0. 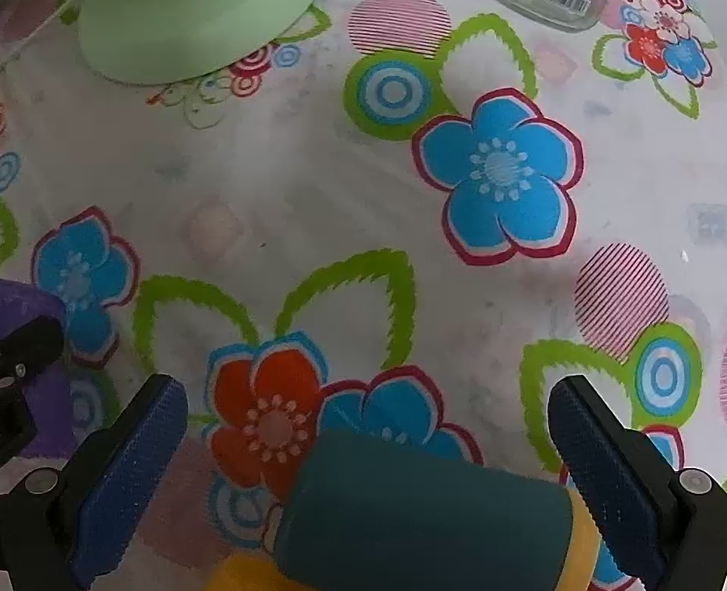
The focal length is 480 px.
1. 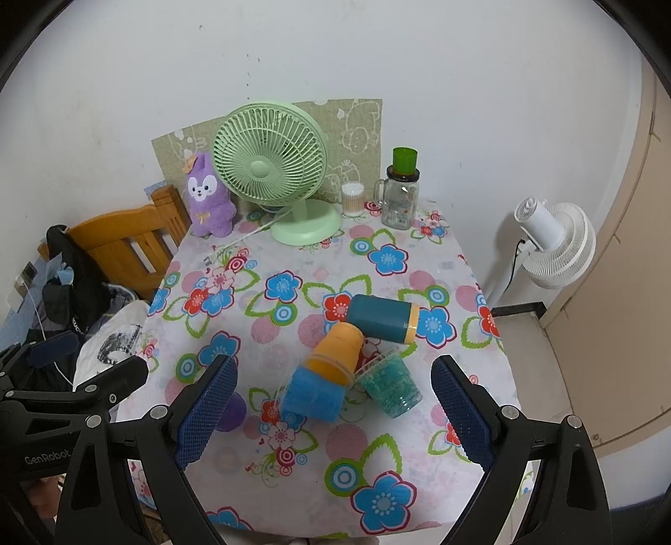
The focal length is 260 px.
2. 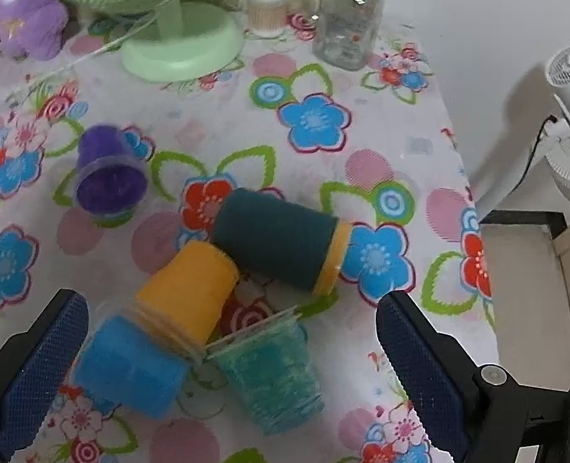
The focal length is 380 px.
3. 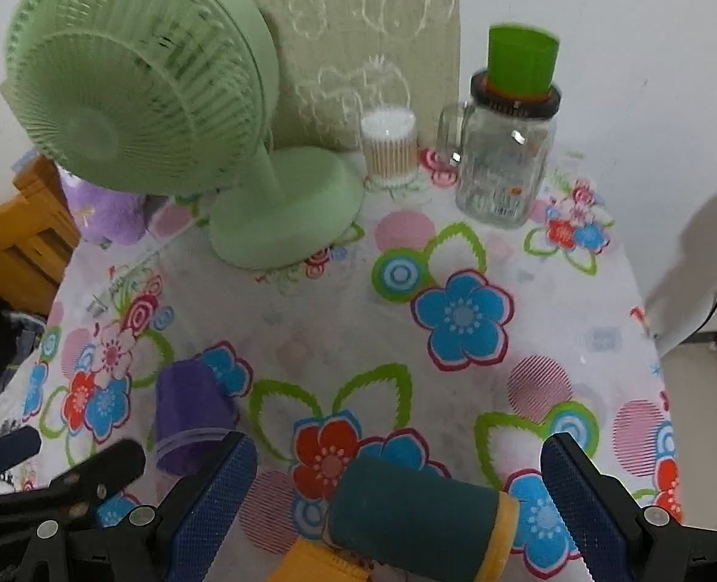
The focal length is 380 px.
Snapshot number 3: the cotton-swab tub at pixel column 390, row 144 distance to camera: 34 centimetres.
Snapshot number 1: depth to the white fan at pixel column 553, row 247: 54 centimetres.
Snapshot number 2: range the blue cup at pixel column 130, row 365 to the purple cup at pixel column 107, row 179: 19 centimetres.
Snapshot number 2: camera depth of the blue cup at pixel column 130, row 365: 24 centimetres.
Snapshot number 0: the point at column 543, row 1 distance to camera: 21 centimetres.
